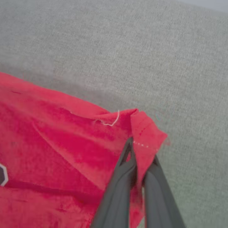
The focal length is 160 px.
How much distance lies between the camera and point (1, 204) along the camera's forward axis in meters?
0.16

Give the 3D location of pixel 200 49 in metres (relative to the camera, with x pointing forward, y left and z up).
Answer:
(0.196, -0.116, 0.086)

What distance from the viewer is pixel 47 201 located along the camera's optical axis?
15.6cm

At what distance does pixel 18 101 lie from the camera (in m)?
0.18

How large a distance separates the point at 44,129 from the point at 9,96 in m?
0.06

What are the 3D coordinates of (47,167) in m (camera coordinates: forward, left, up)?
(0.169, 0.067, -0.055)

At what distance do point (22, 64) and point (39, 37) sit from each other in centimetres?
4.5

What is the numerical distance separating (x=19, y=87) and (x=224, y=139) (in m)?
0.23

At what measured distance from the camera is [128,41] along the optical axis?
0.691ft

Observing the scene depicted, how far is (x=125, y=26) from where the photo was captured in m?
0.22

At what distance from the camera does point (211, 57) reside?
190 millimetres

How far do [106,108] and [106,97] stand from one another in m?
0.01

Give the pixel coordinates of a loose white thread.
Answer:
[118,116]

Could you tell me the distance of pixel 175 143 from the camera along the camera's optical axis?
163 mm

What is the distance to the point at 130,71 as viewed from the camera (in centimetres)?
19.5
